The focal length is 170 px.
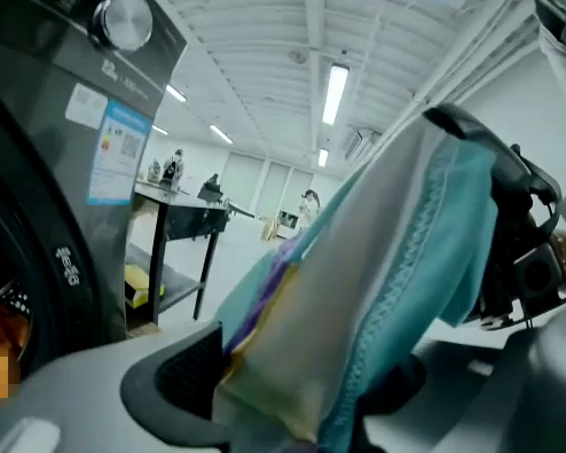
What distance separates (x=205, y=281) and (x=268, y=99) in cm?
328.7

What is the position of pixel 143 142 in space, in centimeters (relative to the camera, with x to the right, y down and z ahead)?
(-17.5, -11.0, 17.3)

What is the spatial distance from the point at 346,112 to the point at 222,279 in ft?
10.116

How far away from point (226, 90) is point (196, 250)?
9.726ft

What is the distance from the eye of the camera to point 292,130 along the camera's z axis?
3.751 metres

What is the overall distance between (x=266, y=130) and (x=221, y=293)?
4006mm

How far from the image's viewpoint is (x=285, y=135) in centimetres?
411.1

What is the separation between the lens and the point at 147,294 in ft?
2.083

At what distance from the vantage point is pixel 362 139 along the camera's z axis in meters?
2.744

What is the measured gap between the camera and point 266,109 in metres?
3.203

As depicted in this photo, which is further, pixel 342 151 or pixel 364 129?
pixel 342 151

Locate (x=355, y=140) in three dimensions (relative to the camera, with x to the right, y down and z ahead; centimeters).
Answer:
(137.8, -164.8, 300.4)

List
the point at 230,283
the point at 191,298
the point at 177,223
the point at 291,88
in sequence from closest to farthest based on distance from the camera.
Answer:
the point at 177,223 < the point at 191,298 < the point at 230,283 < the point at 291,88

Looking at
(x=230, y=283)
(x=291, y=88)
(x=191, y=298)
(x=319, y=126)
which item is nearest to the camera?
(x=191, y=298)

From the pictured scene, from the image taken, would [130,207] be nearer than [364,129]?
Yes

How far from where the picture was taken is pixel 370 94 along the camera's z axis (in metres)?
1.936

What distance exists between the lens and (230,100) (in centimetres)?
303.1

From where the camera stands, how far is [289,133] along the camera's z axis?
12.941 ft

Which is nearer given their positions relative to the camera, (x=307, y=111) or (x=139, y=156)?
(x=139, y=156)

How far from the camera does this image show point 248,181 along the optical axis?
498.9 cm

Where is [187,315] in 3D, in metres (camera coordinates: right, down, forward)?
(-0.713, 0.659, 1.083)

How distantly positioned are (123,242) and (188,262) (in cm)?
208.9

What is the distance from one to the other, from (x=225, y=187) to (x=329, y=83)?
4.075 meters
